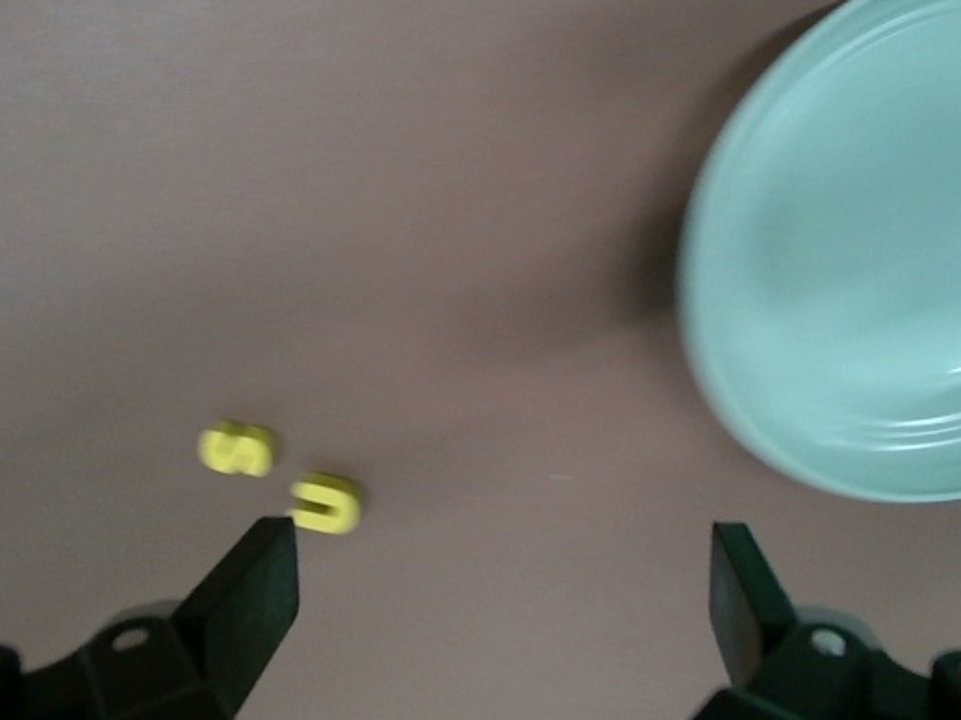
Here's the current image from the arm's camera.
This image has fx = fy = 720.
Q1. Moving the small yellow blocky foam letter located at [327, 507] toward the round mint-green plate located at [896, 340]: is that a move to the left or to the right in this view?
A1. right

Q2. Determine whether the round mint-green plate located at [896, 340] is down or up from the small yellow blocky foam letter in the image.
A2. up

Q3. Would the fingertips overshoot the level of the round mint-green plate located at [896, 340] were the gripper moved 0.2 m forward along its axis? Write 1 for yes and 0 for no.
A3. 1

